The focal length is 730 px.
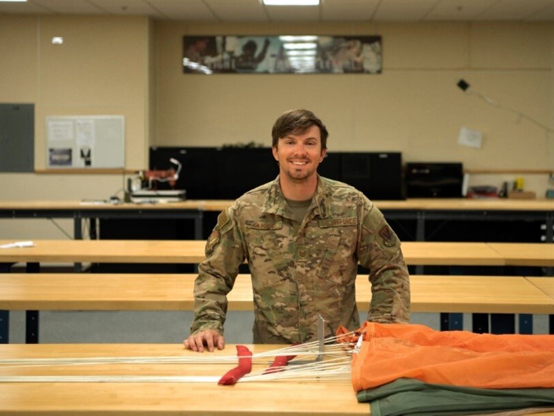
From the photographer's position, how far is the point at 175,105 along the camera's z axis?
9206mm

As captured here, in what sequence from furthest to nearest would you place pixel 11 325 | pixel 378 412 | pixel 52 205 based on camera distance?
pixel 52 205, pixel 11 325, pixel 378 412

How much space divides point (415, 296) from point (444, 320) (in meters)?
1.04

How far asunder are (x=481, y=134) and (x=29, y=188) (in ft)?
18.5

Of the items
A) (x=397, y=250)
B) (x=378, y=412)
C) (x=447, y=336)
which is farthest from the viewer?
(x=397, y=250)

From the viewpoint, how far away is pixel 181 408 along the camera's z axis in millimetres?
1591

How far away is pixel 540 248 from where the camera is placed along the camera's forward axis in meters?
4.68

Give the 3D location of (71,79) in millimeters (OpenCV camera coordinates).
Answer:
(-2501, -1568, 8907)

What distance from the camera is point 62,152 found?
8.97m

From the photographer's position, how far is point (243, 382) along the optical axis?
1780mm

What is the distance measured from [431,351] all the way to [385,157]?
6.79m

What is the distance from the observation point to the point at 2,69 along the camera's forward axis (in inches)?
351

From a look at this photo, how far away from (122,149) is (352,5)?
3241 millimetres

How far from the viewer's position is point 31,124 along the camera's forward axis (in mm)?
8951

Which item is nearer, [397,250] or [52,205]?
[397,250]

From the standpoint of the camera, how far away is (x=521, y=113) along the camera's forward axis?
353 inches

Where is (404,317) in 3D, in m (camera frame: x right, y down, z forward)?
(0.41, 0.35, 2.33)

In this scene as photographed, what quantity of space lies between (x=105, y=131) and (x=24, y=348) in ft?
23.2

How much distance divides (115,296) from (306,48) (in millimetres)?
6480

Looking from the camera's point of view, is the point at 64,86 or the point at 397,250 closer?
the point at 397,250

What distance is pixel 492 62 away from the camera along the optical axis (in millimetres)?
8961

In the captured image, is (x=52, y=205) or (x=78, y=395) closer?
(x=78, y=395)

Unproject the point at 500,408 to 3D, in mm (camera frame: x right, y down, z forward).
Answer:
(476, 426, 1537)
